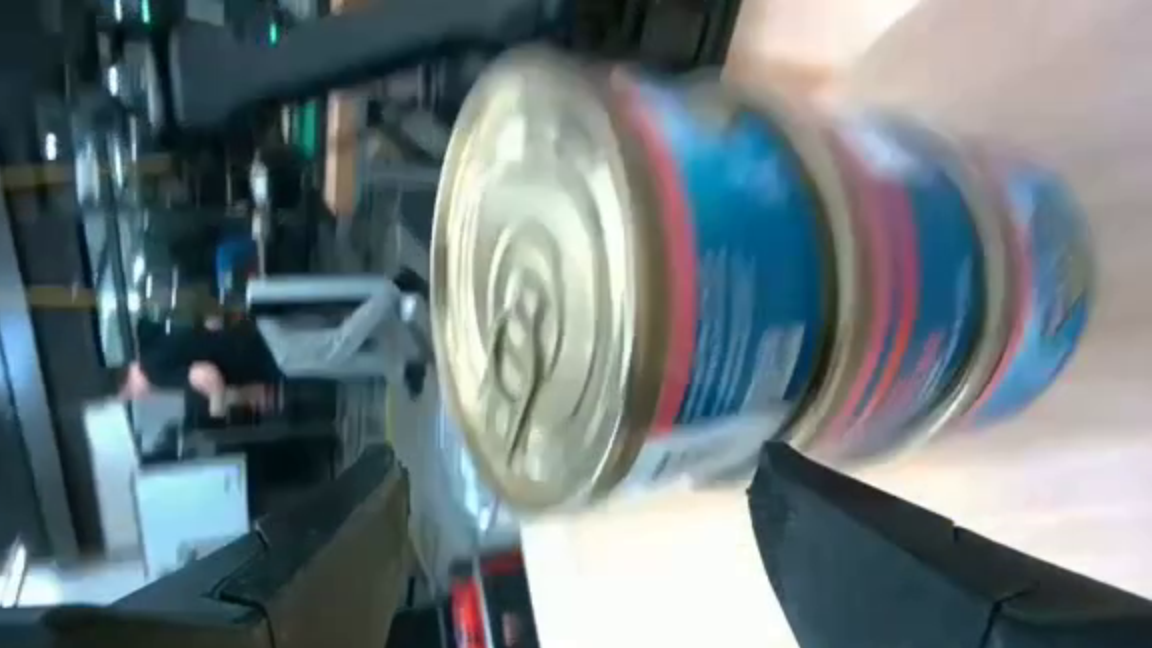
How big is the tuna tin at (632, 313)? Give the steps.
Actual size ≈ 6.8 cm
Opposite edges: (632, 77), (632, 485)
Apparent size = 485 − 77 = 408 px
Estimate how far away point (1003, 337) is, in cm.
12.7
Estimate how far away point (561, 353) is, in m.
0.11
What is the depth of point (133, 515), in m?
4.25
